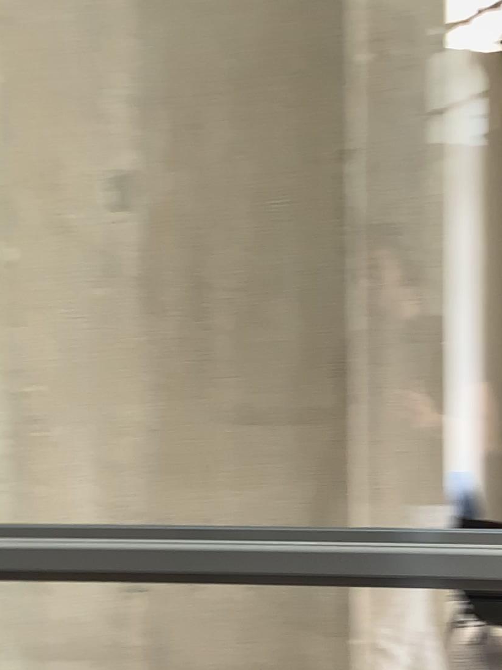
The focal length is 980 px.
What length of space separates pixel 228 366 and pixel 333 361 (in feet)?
0.63

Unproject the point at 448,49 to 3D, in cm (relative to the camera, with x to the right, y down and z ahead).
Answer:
(38, -54, 190)

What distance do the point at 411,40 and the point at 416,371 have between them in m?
0.63

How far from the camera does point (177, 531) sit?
138cm

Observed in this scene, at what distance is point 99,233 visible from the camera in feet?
5.93

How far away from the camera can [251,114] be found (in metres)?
1.77

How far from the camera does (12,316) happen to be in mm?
1836

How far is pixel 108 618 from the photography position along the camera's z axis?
1.81m

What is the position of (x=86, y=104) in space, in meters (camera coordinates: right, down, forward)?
(-0.30, -0.41, 1.81)

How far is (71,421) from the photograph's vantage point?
1.82 meters

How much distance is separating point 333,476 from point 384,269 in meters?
0.42

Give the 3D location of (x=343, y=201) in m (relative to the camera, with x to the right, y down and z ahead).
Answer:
(0.16, -0.24, 1.75)

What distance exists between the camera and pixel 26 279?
183 centimetres

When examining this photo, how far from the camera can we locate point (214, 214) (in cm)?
178

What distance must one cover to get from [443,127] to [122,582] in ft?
3.40

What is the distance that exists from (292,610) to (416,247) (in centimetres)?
73

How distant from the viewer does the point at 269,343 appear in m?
1.76
